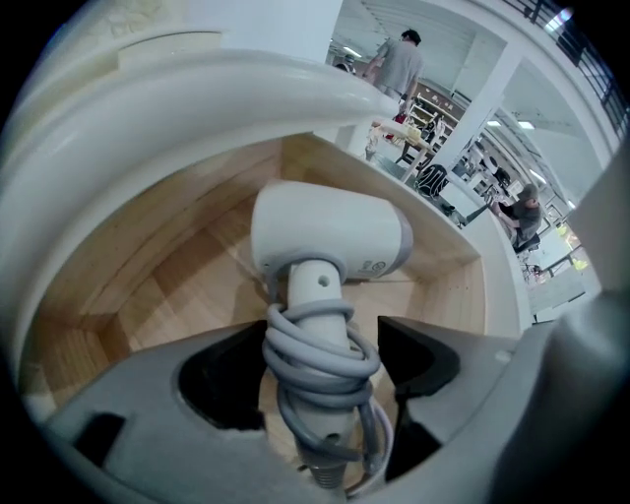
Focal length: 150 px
- In this picture, how far from the camera is the surface at (x=409, y=266)?
- 0.156 m
- Give me the depth of the hair dryer at (x=331, y=236).
- 0.100 m
- Range to the surface at (x=393, y=266)?
- 0.112 m
- Which one's further back, the surface at (x=271, y=254) or the surface at (x=286, y=342)?
- the surface at (x=271, y=254)
